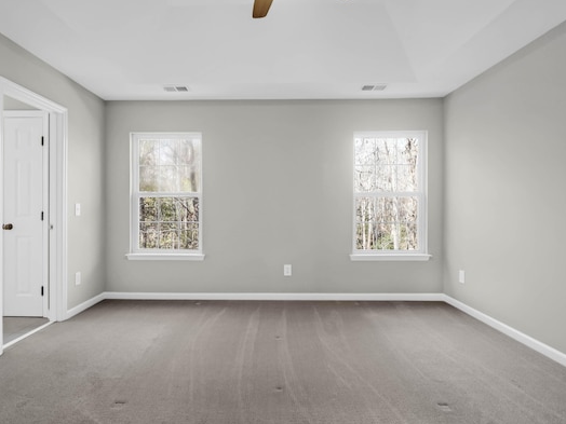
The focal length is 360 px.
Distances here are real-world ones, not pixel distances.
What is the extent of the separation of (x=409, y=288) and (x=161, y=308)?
2.92m

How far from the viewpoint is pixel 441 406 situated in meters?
2.11

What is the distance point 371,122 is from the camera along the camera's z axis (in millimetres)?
4352

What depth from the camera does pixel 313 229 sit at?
4347 millimetres

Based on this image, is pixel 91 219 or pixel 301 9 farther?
pixel 91 219

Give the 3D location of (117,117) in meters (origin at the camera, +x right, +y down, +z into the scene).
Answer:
(-2.04, -1.17, 4.29)

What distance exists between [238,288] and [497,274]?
2.72 m

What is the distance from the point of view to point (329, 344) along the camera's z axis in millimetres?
2975

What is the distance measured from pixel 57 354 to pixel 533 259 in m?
3.86

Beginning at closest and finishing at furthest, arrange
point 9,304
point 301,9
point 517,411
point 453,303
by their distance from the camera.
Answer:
point 517,411 < point 301,9 < point 9,304 < point 453,303

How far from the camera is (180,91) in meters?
3.95

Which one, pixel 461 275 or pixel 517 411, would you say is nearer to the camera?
pixel 517 411

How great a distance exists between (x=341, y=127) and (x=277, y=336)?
2.53 m

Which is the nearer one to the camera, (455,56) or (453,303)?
(455,56)

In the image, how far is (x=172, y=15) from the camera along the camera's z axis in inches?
115

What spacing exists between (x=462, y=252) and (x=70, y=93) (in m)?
4.48

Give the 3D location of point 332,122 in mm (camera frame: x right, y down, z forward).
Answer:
(585, -1080, 4330)

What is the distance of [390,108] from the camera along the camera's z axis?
4.35 m

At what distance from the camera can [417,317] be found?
147 inches

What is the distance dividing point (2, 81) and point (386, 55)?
127 inches

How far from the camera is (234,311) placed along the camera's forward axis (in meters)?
3.87

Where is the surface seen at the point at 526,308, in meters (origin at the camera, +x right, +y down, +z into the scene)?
(2.01, 0.80, 3.07)

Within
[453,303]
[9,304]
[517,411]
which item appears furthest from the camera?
[453,303]
